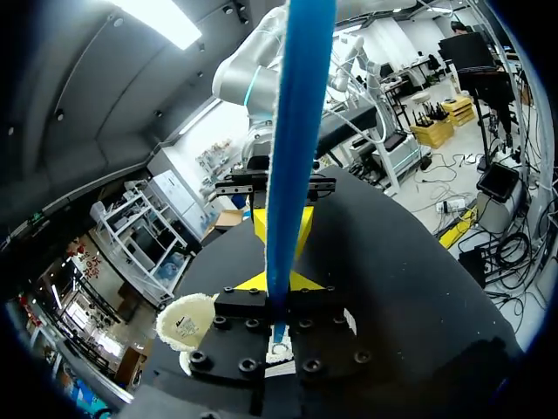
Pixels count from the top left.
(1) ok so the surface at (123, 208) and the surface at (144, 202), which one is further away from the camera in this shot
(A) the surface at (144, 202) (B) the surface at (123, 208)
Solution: A
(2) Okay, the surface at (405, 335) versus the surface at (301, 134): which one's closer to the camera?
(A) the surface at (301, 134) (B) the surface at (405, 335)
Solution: A
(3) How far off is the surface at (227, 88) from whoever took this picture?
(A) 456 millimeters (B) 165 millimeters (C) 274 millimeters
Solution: C
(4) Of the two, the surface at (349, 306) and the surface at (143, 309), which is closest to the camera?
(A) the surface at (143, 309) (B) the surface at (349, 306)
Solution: B
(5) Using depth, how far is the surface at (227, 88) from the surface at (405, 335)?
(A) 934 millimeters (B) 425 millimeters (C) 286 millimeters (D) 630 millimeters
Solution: B
